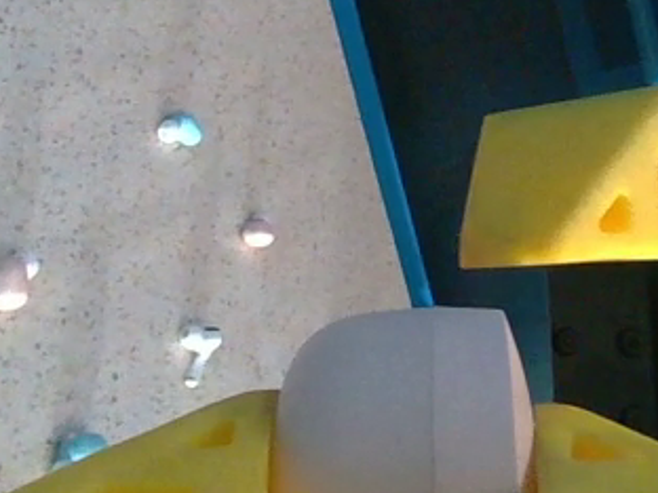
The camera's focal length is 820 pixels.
Input: What's the camera depth reading for pixel (x=167, y=279)? Use cm. Answer in JSON.
Output: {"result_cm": 44.8}
Input: Tell me the distance from the viewpoint to pixel (x=173, y=336). Use cm. Answer in JSON.
Output: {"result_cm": 44.6}
Input: Which is closer to where the photo was taken from, pixel (x=448, y=331) or pixel (x=327, y=49)? Answer in JSON.
Output: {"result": "pixel (x=448, y=331)"}
Input: Depth estimate for pixel (x=403, y=121), please. Use cm. Answer in JSON.
Output: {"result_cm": 73.9}
